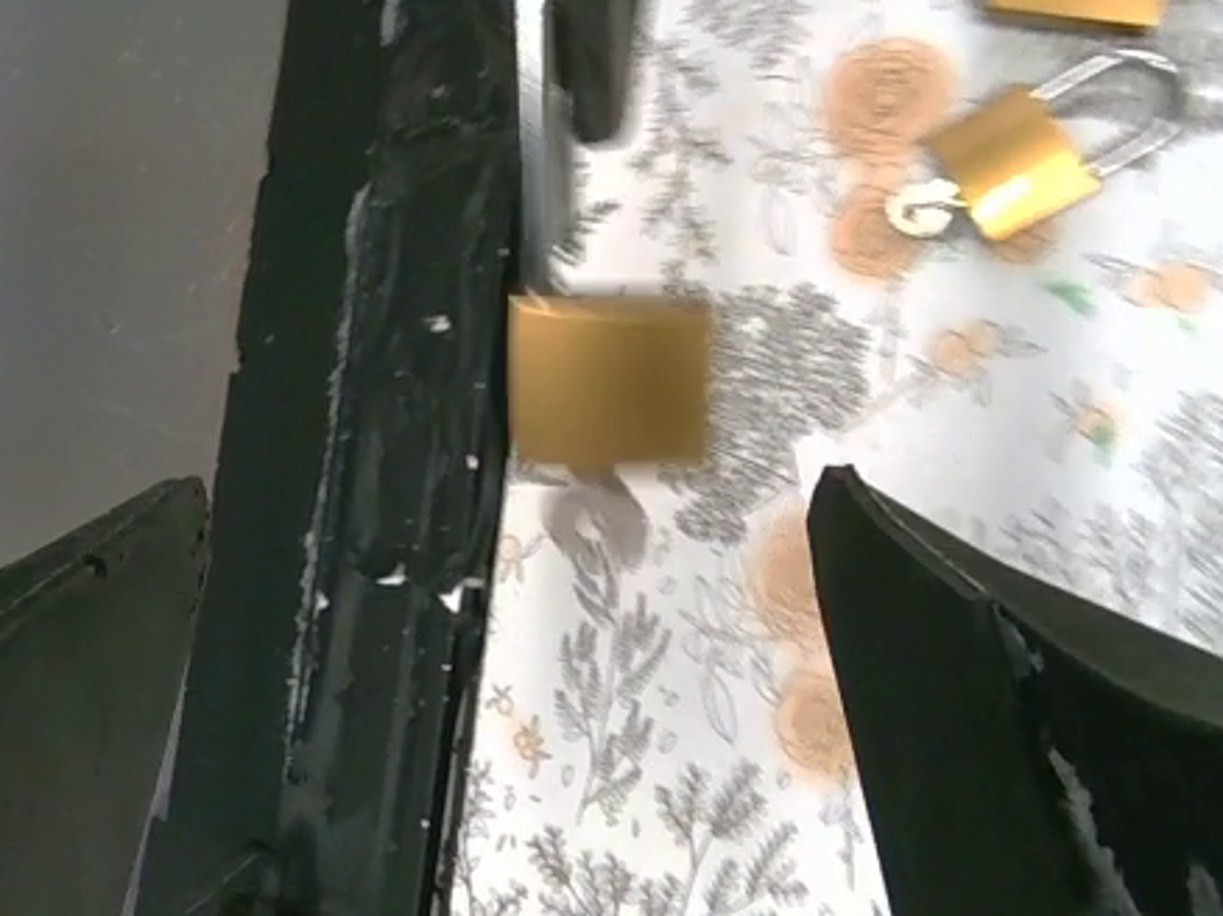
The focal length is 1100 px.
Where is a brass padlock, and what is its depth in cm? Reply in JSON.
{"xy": [1012, 168], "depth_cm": 30.2}
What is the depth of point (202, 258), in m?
0.461
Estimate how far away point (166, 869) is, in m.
0.426
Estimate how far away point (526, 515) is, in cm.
37.3
